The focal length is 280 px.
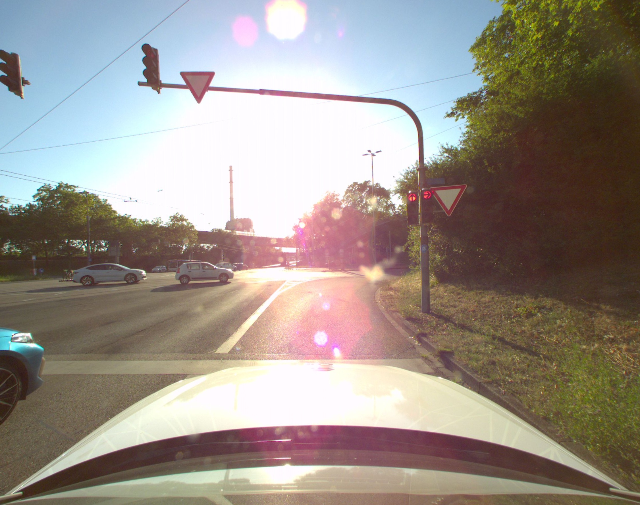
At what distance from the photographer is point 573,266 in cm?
661

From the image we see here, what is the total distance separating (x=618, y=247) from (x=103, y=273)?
26354 millimetres

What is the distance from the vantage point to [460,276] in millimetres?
9980

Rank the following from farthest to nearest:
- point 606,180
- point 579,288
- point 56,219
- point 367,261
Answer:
point 367,261
point 56,219
point 606,180
point 579,288

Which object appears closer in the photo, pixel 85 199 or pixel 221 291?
pixel 221 291

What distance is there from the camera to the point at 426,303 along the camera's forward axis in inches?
319

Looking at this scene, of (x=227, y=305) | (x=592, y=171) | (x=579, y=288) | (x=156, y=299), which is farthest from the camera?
(x=156, y=299)

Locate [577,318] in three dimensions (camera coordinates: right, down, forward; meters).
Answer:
(4.28, 1.10, 4.80)

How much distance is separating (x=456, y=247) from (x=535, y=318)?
15.6ft

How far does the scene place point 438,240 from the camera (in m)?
9.83

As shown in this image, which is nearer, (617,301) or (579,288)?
(617,301)

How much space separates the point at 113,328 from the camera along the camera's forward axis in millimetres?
6153

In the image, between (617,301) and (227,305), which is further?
(227,305)

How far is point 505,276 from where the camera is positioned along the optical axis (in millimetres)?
8027

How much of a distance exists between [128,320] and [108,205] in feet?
253

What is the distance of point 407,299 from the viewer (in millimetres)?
9019

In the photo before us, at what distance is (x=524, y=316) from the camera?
5.60 m

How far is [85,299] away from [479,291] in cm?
1503

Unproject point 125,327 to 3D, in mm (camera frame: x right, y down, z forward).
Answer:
(-4546, 1727, 6173)

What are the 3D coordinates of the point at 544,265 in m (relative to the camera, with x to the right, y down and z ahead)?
(5.72, 0.33, 7.35)

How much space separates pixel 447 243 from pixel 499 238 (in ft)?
6.18

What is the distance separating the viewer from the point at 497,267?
8.19 meters

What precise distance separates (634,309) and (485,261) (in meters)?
4.93
